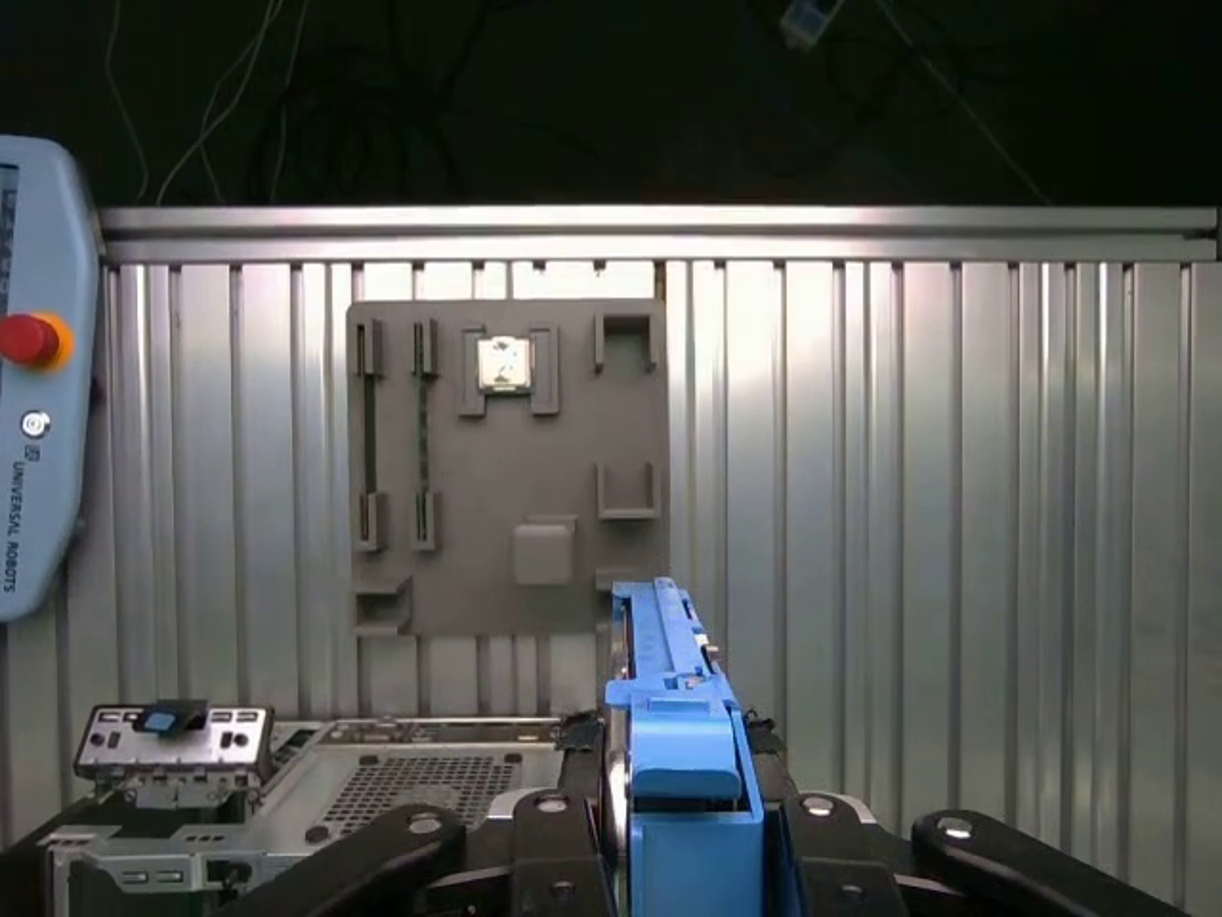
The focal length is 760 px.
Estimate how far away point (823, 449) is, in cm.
50.4
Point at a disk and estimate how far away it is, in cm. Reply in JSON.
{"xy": [667, 719], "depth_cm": 12.4}
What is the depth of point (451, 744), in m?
0.445
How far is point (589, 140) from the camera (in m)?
1.314
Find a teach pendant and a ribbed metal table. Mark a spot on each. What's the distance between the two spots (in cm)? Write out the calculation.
Teach pendant: pixel (29, 440), depth ≈ 45.4 cm
Ribbed metal table: pixel (953, 533), depth ≈ 50.7 cm
Difference across the image ≈ 58.8 cm
Depth difference = 50.7 - 45.4 = 5.3 cm
Straight-line distance = √(difference across the image² + depth difference²) = √(58.8² + 5.3²) = 59.0 cm
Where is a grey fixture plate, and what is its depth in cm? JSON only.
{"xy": [506, 469], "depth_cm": 48.7}
